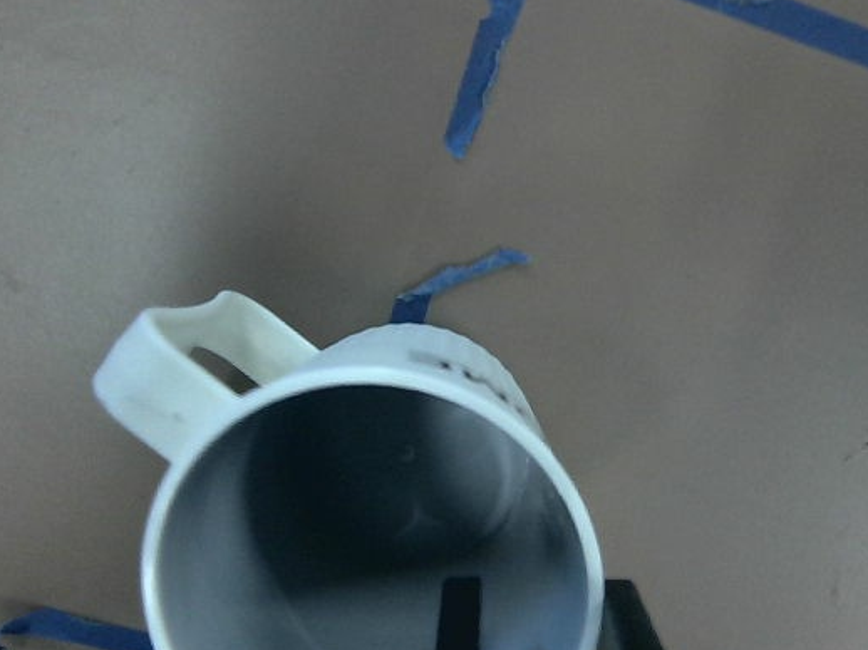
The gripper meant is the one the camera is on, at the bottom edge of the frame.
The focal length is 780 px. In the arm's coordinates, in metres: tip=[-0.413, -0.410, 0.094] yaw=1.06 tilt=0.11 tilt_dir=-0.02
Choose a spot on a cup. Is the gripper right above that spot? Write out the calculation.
Cup: pixel (384, 466)
Spot straight below the gripper: (514, 530)
Error right in the image: about -0.036 m
Error up in the image: about 0.007 m
Image right, in the arm's axes = (cos(yaw), sin(yaw)) = (cos(1.06), sin(1.06)) = (0.489, 0.872)
Image up, in the arm's axes = (-sin(yaw), cos(yaw)) = (-0.872, 0.489)
Move = error right * image right + error up * image up = -0.036 * (0.489, 0.872) + 0.007 * (-0.872, 0.489) = (-0.024, -0.028) m
Target = tip + move = (-0.413, -0.410) + (-0.024, -0.028) = (-0.437, -0.438) m
Length of the move = sqrt((-0.024)^2 + (-0.028)^2) = 0.037 m
Lined up (within 0.02 m)? 0.037 >= 0.02, so no
